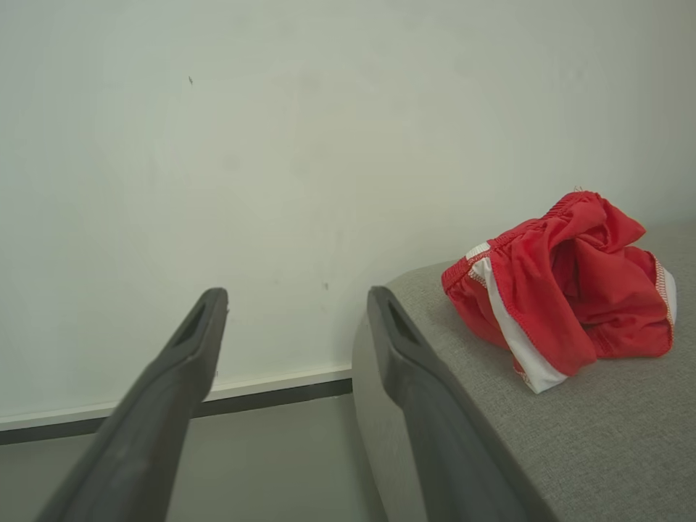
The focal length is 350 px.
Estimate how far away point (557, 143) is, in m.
0.53
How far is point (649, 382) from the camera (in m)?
0.23
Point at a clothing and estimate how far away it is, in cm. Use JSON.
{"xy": [559, 292], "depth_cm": 22.3}
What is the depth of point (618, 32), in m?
0.46
